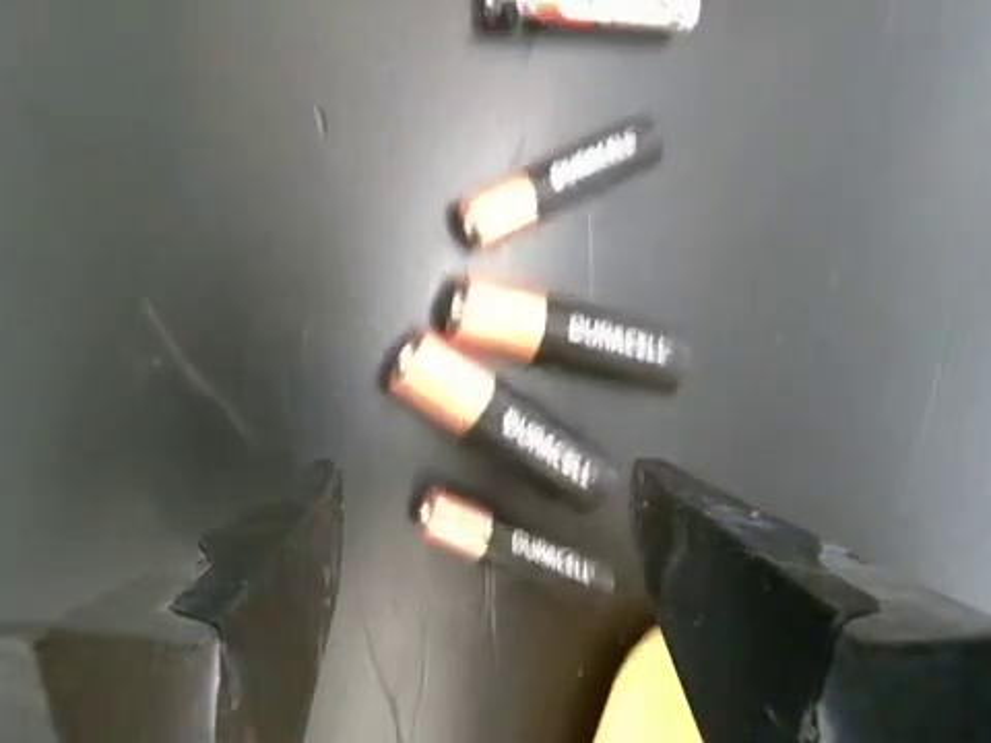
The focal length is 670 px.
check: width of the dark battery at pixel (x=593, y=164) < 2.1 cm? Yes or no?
Yes.
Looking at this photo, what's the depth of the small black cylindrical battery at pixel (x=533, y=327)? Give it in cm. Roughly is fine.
13 cm.
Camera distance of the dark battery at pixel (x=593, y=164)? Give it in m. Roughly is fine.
0.14 m.
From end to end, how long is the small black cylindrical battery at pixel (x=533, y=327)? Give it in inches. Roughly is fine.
2 in.
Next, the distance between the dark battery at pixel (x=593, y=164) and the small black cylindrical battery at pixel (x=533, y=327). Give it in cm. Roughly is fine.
4 cm.
